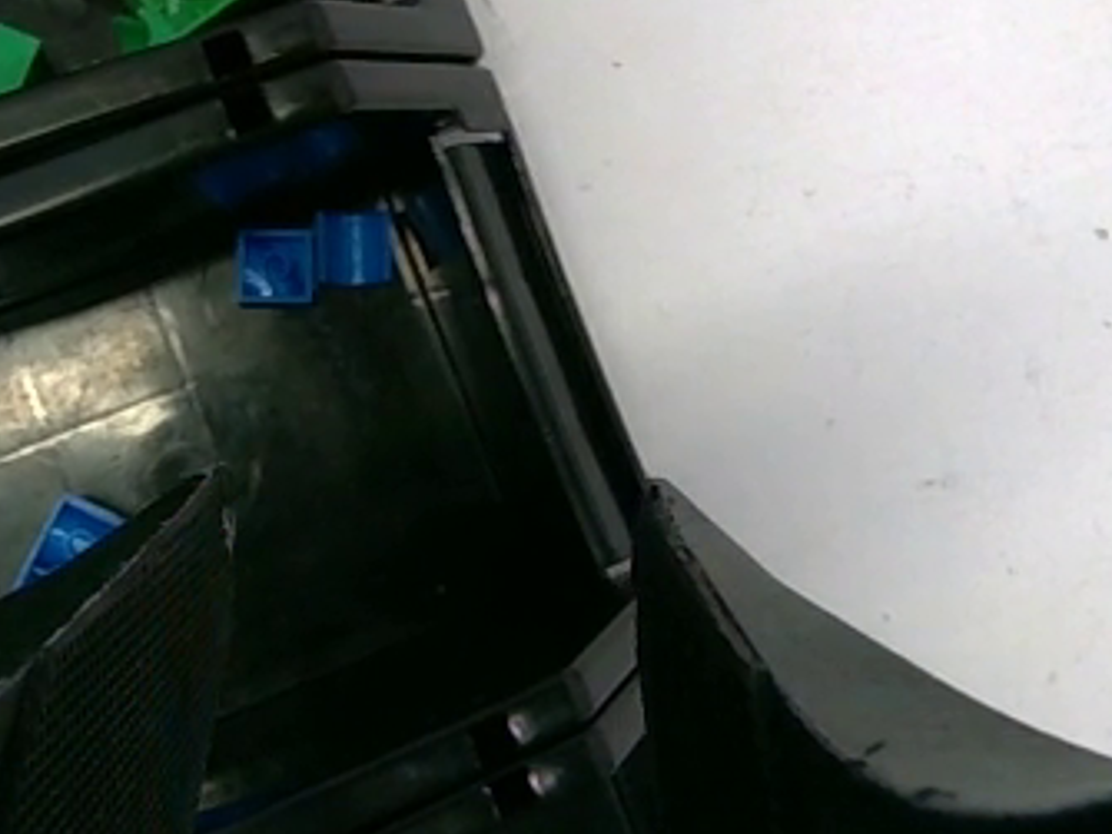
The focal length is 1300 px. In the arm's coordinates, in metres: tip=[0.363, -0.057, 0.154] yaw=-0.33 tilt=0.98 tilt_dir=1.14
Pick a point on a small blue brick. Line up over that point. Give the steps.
Small blue brick: at (356, 244)
Where the gripper would land: (368, 481)
Gap right in the picture ≈ -0.004 m
Gap up in the picture ≈ 0.052 m
Picture right, in the arm's axes = (cos(yaw), sin(yaw)) = (cos(-0.33), sin(-0.33)) = (0.946, -0.324)
Picture up, in the arm's axes = (-sin(yaw), cos(yaw)) = (0.324, 0.946)
Move = gap right · picture right + gap up · picture up = -0.004 · (0.946, -0.324) + 0.052 · (0.324, 0.946) = (0.013, 0.050) m
Goal = tip + move = (0.363, -0.057) + (0.013, 0.050) = (0.376, -0.007) m
Distance to move = √(0.013² + 0.050²) = 0.052 m
Already lined up (within 0.02 m)? 0.052 ≥ 0.02, so no
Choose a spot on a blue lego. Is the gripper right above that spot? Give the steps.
Blue lego: at (273, 260)
Where the gripper would land: (368, 481)
Gap right in the picture ≈ -0.023 m
Gap up in the picture ≈ 0.047 m
Picture right, in the arm's axes = (cos(yaw), sin(yaw)) = (cos(-0.33), sin(-0.33)) = (0.946, -0.324)
Picture up, in the arm's axes = (-sin(yaw), cos(yaw)) = (0.324, 0.946)
Move = gap right · picture right + gap up · picture up = -0.023 · (0.946, -0.324) + 0.047 · (0.324, 0.946) = (-0.007, 0.052) m
Goal = tip + move = (0.363, -0.057) + (-0.007, 0.052) = (0.356, -0.005) m
Distance to move = √((-0.007)² + 0.052²) = 0.052 m
Lined up (within 0.02 m)? 0.052 ≥ 0.02, so no
